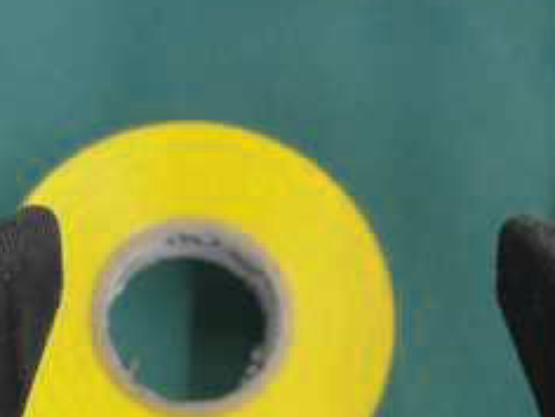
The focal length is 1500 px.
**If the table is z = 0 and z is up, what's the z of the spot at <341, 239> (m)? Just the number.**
0.018

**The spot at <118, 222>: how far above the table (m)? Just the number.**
0.018

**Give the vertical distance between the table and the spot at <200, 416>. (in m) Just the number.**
0.018

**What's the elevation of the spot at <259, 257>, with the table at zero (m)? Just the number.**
0.017

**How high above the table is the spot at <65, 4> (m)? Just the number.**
0.000

